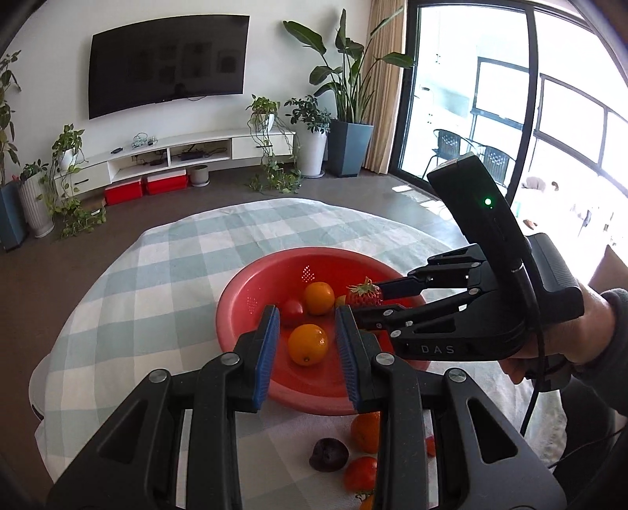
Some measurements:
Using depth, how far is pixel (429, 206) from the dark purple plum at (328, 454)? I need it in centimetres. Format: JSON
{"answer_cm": 242.1}
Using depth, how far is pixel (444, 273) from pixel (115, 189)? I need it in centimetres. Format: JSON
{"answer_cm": 250.8}
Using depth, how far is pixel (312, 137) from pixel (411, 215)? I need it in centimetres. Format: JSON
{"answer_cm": 129.2}
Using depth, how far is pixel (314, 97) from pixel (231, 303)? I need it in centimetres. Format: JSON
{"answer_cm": 276.7}
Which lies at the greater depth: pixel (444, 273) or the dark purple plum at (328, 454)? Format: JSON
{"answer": "pixel (444, 273)"}
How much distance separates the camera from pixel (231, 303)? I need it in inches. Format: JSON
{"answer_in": 8.6}
